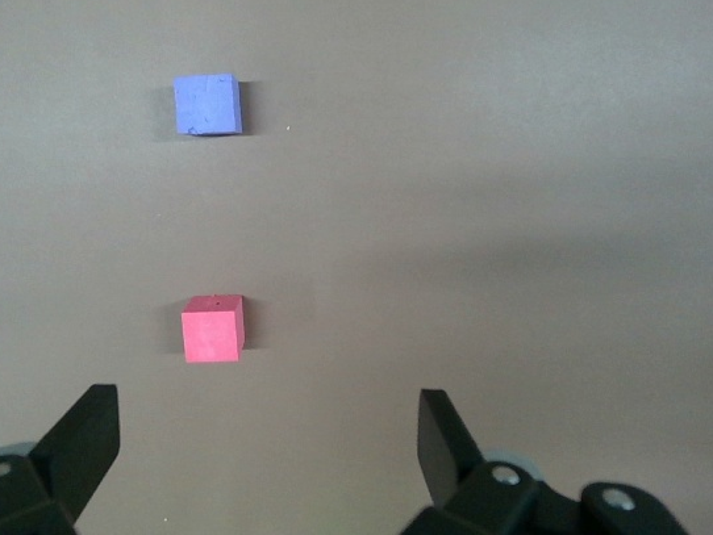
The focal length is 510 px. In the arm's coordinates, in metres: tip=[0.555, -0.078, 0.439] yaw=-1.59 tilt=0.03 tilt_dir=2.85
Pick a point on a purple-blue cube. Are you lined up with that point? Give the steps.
Purple-blue cube: pixel (205, 97)
Where the gripper would land: (295, 234)
Gap right in the picture: about -0.089 m
Gap up in the picture: about 0.153 m
Picture right, in the arm's axes = (cos(yaw), sin(yaw)) = (cos(-1.59), sin(-1.59)) = (-0.019, -1.000)
Picture up, in the arm's axes = (-sin(yaw), cos(yaw)) = (1.000, -0.019)
Move = gap right * picture right + gap up * picture up = -0.089 * (-0.019, -1.000) + 0.153 * (1.000, -0.019) = (0.155, 0.086) m
Target = tip + move = (0.555, -0.078) + (0.155, 0.086) = (0.710, 0.008) m
Length of the move = sqrt(0.155^2 + 0.086^2) = 0.177 m
Lined up (within 0.02 m)? 0.177 >= 0.02, so no
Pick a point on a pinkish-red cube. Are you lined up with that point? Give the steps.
Pinkish-red cube: pixel (213, 318)
Where the gripper would land: (295, 234)
Gap right in the picture: about -0.091 m
Gap up in the picture: about -0.085 m
Picture right, in the arm's axes = (cos(yaw), sin(yaw)) = (cos(-1.59), sin(-1.59)) = (-0.019, -1.000)
Picture up, in the arm's axes = (-sin(yaw), cos(yaw)) = (1.000, -0.019)
Move = gap right * picture right + gap up * picture up = -0.091 * (-0.019, -1.000) + (-0.085) * (1.000, -0.019) = (-0.083, 0.093) m
Target = tip + move = (0.555, -0.078) + (-0.083, 0.093) = (0.472, 0.015) m
Length of the move = sqrt((-0.083)^2 + 0.093^2) = 0.125 m
Lined up (within 0.02 m)? 0.125 >= 0.02, so no
